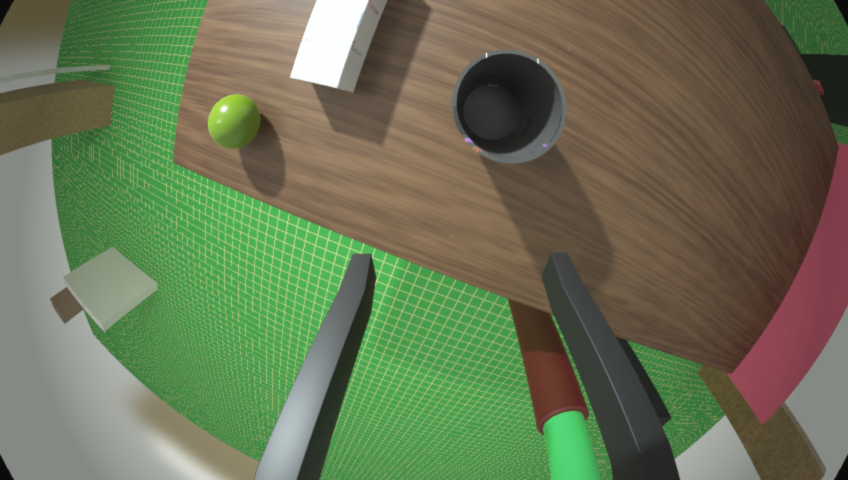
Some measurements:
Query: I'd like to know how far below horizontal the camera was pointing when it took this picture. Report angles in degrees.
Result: 67°
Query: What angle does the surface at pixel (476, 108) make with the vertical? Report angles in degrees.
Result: 90°
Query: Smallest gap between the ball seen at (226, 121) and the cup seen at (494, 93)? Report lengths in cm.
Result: 19.1cm
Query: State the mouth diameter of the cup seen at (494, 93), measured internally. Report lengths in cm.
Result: 6.5cm
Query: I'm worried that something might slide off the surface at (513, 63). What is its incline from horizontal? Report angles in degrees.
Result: 89°
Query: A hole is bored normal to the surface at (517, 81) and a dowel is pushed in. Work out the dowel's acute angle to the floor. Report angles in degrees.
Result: 6°
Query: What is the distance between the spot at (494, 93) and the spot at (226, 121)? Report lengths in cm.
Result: 24.7cm
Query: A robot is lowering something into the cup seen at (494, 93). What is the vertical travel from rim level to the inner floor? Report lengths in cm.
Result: 9.3cm
